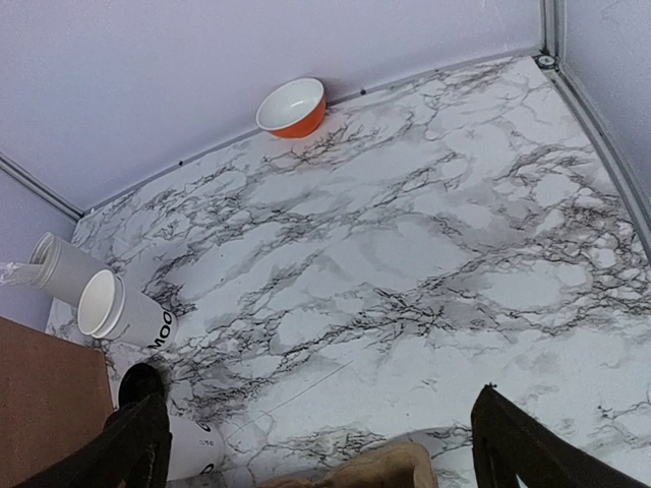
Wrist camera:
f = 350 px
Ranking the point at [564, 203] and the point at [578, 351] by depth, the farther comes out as the point at [564, 203].
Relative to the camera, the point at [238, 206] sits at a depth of 533 mm.
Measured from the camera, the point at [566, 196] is 318 mm away.
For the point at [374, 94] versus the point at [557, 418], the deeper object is the point at [374, 94].
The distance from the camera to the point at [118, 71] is 507 mm.
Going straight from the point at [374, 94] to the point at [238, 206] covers 282 mm.
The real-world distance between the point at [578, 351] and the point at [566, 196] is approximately 169 mm.
